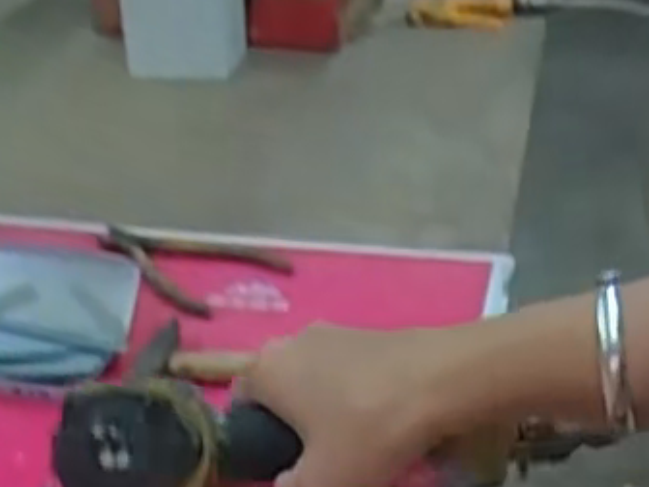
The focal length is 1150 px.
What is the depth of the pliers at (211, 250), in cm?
86.2
